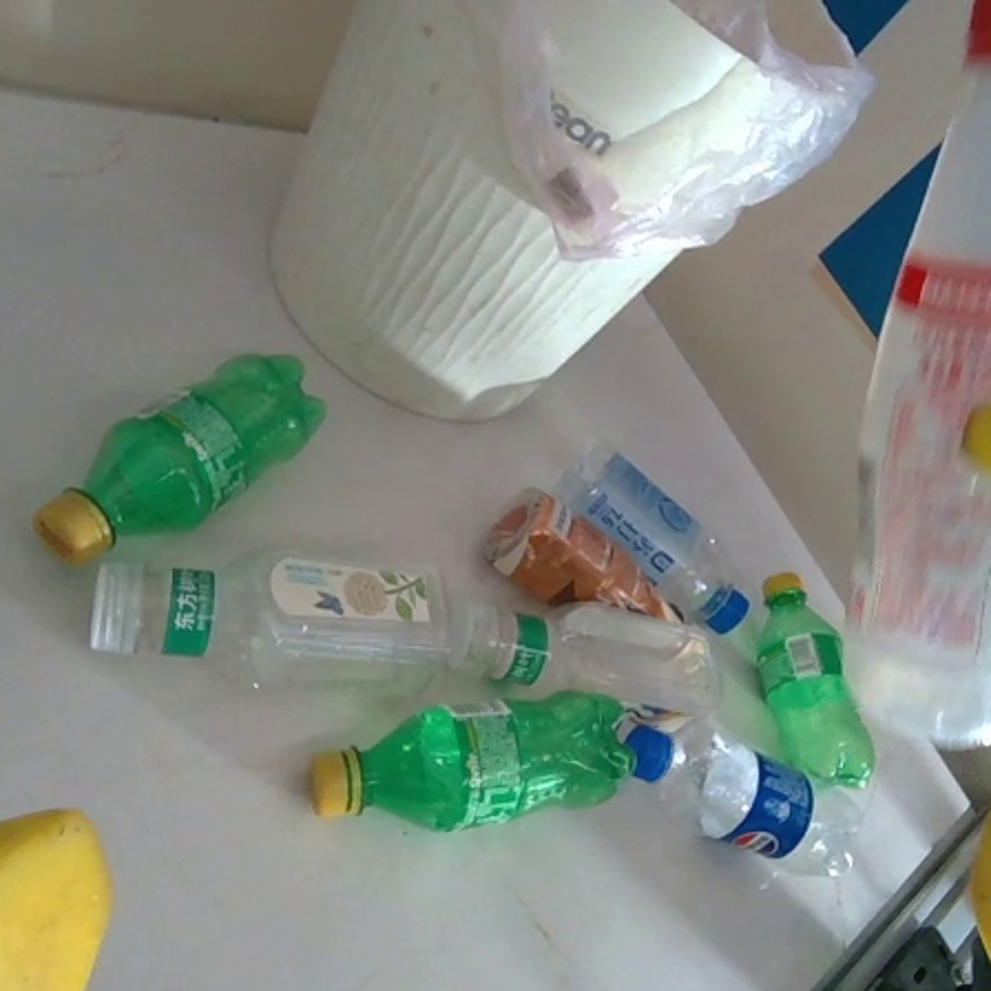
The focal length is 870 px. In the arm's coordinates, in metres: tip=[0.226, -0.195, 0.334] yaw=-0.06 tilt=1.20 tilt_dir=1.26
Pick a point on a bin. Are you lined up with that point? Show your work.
Bin: at (436, 244)
Spot straight below the gripper: below the image
Gap right in the image ≈ 0.053 m
Gap up in the image ≈ 0.389 m
Image right, in the arm's axes = (cos(yaw), sin(yaw)) = (cos(-0.06), sin(-0.06)) = (0.998, -0.060)
Image up, in the arm's axes = (-sin(yaw), cos(yaw)) = (0.060, 0.998)
Move = gap right × image right + gap up × image up = 0.053 × (0.998, -0.060) + 0.389 × (0.060, 0.998) = (0.076, 0.385) m
Goal = tip + move = (0.226, -0.195) + (0.076, 0.385) = (0.302, 0.190) m
Length of the move = √(0.076² + 0.385²) = 0.392 m
Lined up (within 0.02 m)? 0.392 ≥ 0.02, so no
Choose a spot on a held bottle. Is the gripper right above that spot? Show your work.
Held bottle: at (932, 509)
Spot straight below the gripper: below the image
Gap right in the image ≈ 0.138 m
Gap up in the image ≈ 0.120 m
Image right, in the arm's axes = (cos(yaw), sin(yaw)) = (cos(-0.06), sin(-0.06)) = (0.998, -0.060)
Image up, in the arm's axes = (-sin(yaw), cos(yaw)) = (0.060, 0.998)
Move = gap right × image right + gap up × image up = 0.138 × (0.998, -0.060) + 0.120 × (0.060, 0.998) = (0.145, 0.111) m
Goal = tip + move = (0.226, -0.195) + (0.145, 0.111) = (0.371, -0.084) m
Length of the move = √(0.145² + 0.111²) = 0.183 m
Lined up (within 0.02 m)? 0.183 ≥ 0.02, so no
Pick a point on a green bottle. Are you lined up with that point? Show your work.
Green bottle: at (481, 766)
Spot straight below the gripper: below the image
Gap right in the image ≈ 0.138 m
Gap up in the image ≈ 0.138 m
Image right, in the arm's axes = (cos(yaw), sin(yaw)) = (cos(-0.06), sin(-0.06)) = (0.998, -0.060)
Image up, in the arm's axes = (-sin(yaw), cos(yaw)) = (0.060, 0.998)
Move = gap right × image right + gap up × image up = 0.138 × (0.998, -0.060) + 0.138 × (0.060, 0.998) = (0.146, 0.129) m
Goal = tip + move = (0.226, -0.195) + (0.146, 0.129) = (0.372, -0.066) m
Length of the move = √(0.146² + 0.129²) = 0.195 m
Lined up (within 0.02 m)? 0.195 ≥ 0.02, so no
